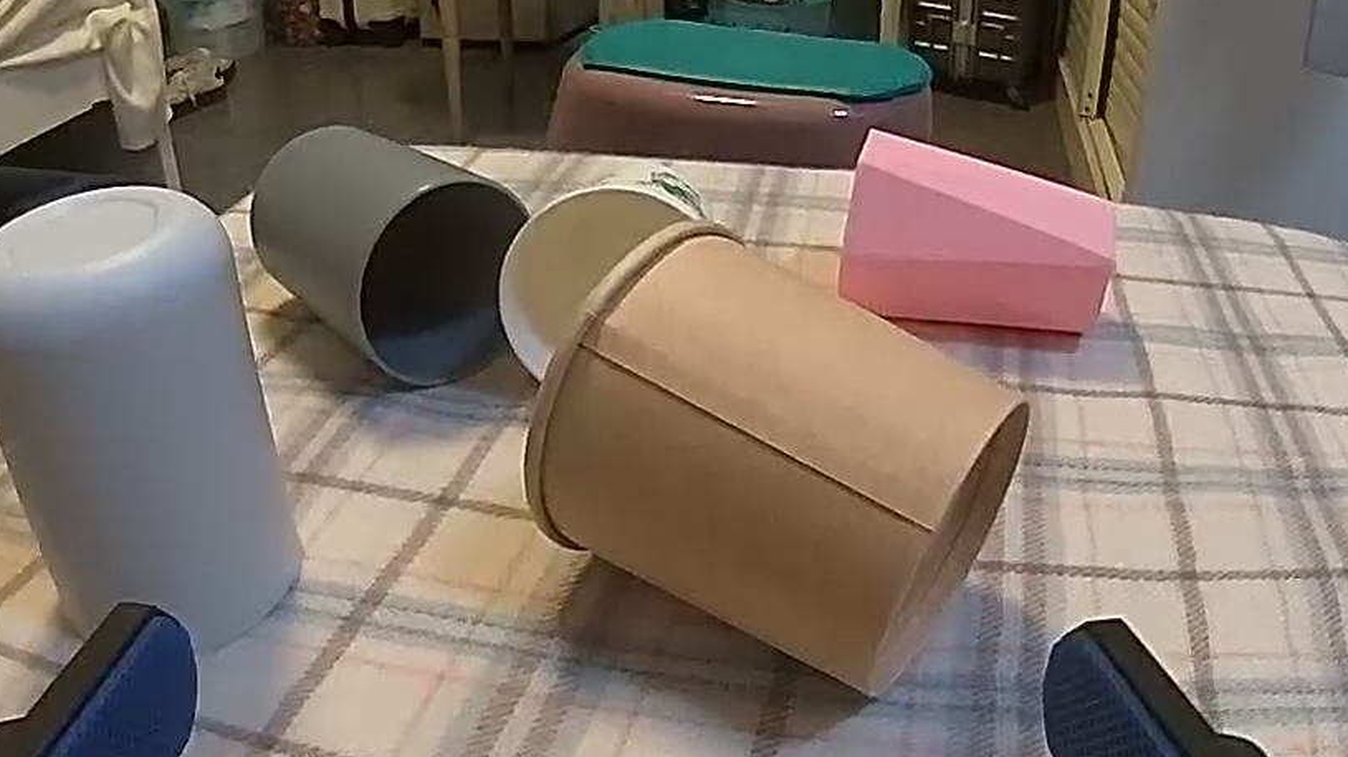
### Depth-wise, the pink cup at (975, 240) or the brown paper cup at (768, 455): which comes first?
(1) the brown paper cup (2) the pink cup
(1)

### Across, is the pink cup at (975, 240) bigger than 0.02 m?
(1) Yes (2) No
(1)

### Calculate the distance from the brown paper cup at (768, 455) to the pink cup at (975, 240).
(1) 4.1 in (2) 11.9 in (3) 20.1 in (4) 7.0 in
(4)

